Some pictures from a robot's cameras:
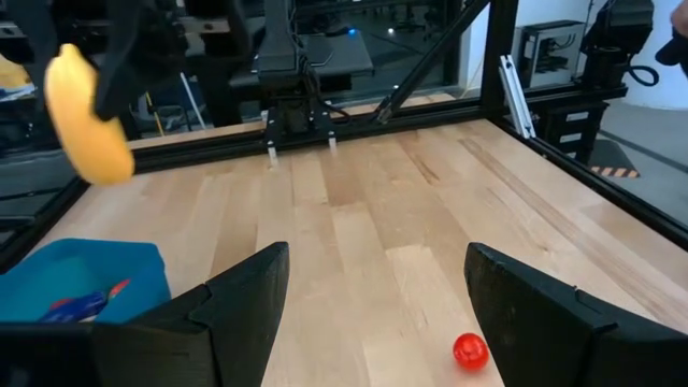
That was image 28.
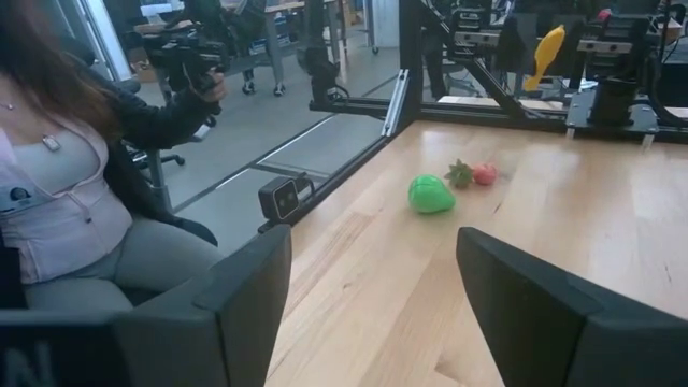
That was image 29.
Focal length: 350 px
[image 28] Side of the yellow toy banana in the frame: left.
